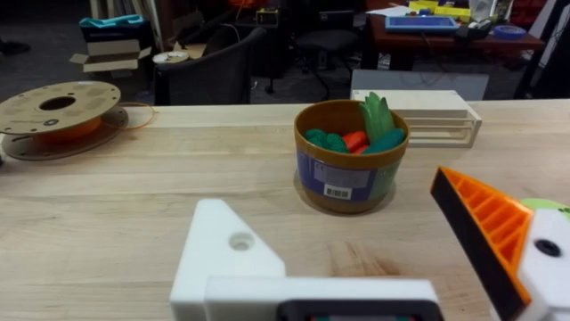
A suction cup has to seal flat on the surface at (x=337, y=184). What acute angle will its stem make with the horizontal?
4 degrees
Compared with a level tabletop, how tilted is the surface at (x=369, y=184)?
85 degrees
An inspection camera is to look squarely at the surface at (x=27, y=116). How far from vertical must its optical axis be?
1 degree
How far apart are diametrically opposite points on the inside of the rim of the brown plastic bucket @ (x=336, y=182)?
12.9 cm
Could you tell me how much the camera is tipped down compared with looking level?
36 degrees
